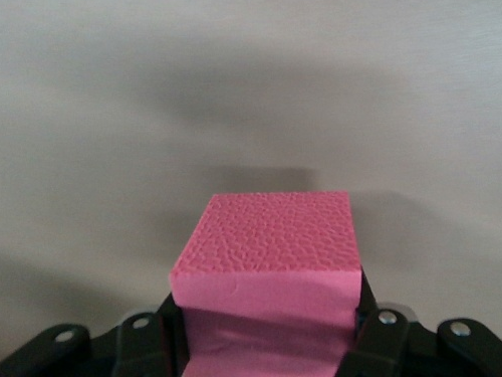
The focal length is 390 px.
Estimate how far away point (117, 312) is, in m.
0.25
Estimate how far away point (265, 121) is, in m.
0.21
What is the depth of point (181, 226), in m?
0.23
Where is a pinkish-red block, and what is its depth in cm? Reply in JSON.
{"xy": [266, 271], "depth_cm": 11.6}
